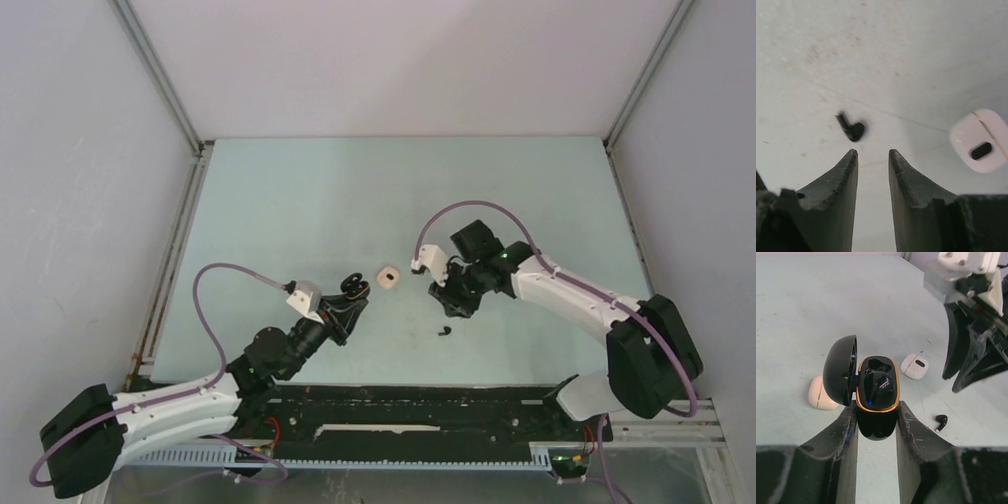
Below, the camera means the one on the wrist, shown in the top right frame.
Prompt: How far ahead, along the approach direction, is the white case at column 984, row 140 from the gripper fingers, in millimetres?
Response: I'd say 24 millimetres.

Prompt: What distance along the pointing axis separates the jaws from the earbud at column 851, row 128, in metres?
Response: Around 0.048 metres to go.

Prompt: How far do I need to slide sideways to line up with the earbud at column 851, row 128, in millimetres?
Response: Close to 19 millimetres to the left.

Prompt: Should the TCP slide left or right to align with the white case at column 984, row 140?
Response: Pretty sure it's right.

